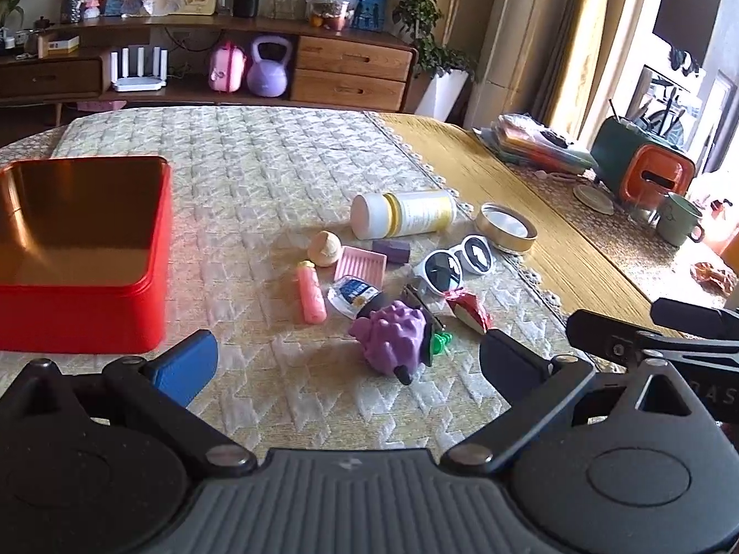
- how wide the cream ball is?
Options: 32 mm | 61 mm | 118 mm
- 32 mm
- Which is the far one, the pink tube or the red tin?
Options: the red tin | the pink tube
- the pink tube
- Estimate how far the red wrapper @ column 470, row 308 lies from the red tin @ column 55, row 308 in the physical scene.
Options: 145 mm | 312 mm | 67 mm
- 312 mm
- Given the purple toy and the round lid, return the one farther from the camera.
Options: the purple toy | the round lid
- the round lid
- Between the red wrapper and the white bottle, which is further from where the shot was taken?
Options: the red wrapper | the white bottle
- the white bottle
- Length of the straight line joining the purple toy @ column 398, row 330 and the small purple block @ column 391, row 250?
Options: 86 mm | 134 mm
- 134 mm
